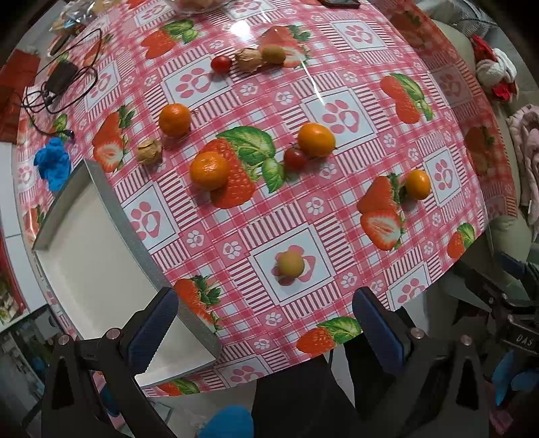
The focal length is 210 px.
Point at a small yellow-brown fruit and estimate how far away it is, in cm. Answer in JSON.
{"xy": [290, 263], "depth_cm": 19.5}
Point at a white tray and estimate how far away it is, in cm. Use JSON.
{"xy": [94, 269], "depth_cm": 21.0}
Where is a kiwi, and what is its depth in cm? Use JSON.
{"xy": [273, 53], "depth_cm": 16.6}
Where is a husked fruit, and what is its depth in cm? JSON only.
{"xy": [248, 59], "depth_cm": 16.7}
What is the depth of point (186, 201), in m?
0.204
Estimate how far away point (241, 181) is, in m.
0.204
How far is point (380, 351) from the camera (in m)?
0.070
